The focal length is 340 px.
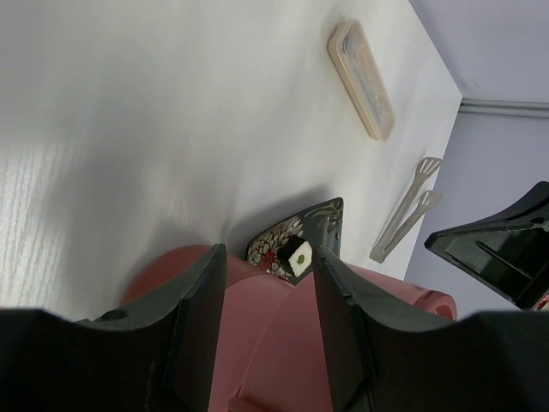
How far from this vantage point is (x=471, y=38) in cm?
59.3

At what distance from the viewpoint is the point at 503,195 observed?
2.671 ft

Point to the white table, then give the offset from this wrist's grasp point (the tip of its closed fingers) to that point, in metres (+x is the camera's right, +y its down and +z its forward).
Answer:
[129,103], offset (-0.111, -0.101, 0.108)

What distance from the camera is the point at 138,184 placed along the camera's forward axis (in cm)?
28.0

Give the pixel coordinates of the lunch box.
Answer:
[283, 344]

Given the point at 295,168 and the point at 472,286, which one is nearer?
the point at 295,168

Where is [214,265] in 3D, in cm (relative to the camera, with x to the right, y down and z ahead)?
(-2.1, 1.9, 11.4)

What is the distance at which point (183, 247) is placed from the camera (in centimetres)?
31.4

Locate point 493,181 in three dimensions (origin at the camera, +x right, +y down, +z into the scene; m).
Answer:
(0.547, -0.069, 0.831)

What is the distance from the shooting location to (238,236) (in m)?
0.384

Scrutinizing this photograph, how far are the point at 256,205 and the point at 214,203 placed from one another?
6.1 centimetres

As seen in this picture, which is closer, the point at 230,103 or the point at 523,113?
the point at 230,103

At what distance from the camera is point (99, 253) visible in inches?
10.70

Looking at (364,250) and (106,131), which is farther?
(364,250)

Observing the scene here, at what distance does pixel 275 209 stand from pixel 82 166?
0.226m

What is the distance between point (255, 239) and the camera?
0.365m

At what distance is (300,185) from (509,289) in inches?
9.97

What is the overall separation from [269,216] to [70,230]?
21.9 cm

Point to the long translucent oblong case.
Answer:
(362, 79)

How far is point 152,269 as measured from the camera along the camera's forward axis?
29.7 cm
